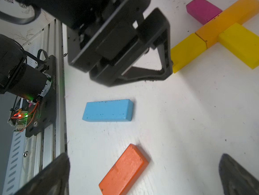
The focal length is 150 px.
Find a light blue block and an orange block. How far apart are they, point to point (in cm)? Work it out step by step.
Light blue block: at (108, 110), depth ≈ 23.3 cm
Orange block: at (125, 174), depth ≈ 17.8 cm
Offset across the image ≈ 6.7 cm
Depth offset = 23.3 - 17.8 = 5.5 cm
Total distance = √(offset across the image² + depth offset²) = √(6.7² + 5.5²) = 8.7 cm
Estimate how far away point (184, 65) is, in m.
0.226
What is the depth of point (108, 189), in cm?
17.8
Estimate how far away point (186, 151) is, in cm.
17.4
